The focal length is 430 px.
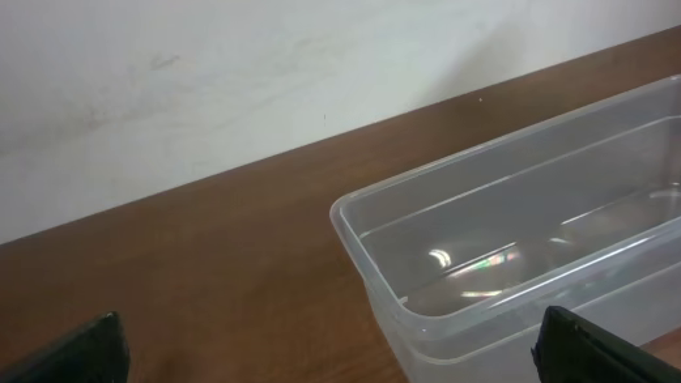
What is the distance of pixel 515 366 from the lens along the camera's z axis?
9.05 inches

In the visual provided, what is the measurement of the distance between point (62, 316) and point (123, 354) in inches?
15.61

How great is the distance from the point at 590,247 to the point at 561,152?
79 millimetres

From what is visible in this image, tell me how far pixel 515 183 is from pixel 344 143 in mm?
316

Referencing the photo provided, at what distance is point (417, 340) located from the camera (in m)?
0.199

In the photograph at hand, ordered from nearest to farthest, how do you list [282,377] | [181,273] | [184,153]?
[282,377] < [181,273] < [184,153]

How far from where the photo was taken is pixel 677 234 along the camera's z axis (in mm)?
218

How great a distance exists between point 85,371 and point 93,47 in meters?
0.540

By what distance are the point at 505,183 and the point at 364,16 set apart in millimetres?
354

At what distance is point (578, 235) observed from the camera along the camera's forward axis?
1.160 ft

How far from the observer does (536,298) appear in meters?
0.198

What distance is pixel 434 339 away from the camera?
0.190 meters

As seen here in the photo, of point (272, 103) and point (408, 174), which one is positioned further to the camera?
point (272, 103)

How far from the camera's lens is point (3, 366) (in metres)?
0.371

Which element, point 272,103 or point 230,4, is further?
point 272,103

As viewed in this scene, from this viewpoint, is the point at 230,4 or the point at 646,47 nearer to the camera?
the point at 230,4

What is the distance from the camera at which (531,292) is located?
0.195 metres

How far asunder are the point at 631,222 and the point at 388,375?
0.794ft

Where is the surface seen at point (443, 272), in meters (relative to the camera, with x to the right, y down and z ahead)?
(0.084, 0.066, 0.350)

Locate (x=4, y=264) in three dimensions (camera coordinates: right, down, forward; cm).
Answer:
(-42.4, 9.2, 52.7)

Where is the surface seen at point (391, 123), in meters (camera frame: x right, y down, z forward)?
(0.077, -0.103, 0.644)

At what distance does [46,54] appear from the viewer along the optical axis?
497 mm

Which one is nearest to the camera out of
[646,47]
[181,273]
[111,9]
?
[181,273]
